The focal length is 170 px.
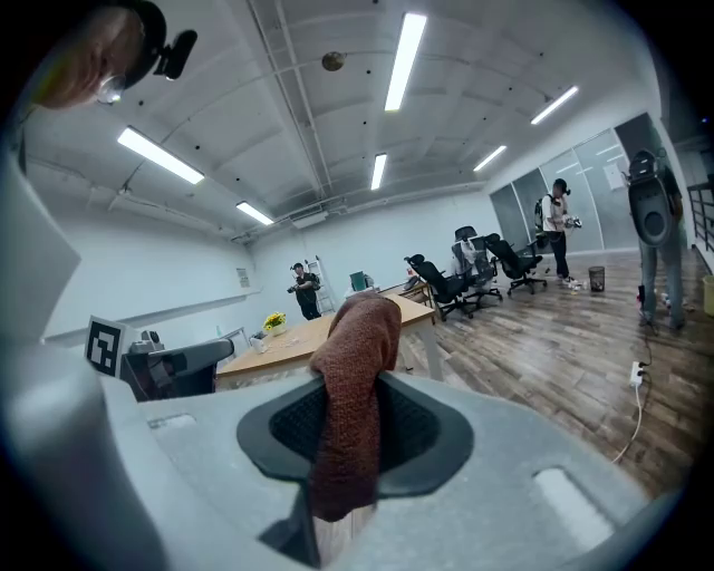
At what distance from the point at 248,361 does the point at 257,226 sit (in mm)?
4190

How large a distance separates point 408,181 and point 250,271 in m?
5.408

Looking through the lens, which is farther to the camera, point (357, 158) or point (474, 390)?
point (357, 158)

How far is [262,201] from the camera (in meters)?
3.486

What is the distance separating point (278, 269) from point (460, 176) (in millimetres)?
6343

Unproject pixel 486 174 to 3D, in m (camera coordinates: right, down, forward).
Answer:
(4.151, -3.643, 4.107)

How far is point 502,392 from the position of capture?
80.3cm

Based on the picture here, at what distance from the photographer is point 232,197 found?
2.585m

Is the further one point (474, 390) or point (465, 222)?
point (465, 222)

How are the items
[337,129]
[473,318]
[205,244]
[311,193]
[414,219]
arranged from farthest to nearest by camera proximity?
[414,219], [311,193], [205,244], [337,129], [473,318]

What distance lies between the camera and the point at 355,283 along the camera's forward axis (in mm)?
2560

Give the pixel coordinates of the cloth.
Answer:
(351,379)

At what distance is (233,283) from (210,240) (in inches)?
48.29

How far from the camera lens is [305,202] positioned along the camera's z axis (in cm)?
429.8

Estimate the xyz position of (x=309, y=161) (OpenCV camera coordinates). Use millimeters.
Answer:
(-917, -2327, 2647)

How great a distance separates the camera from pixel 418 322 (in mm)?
739

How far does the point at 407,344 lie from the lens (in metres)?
2.015

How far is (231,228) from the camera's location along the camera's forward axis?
3.576 m
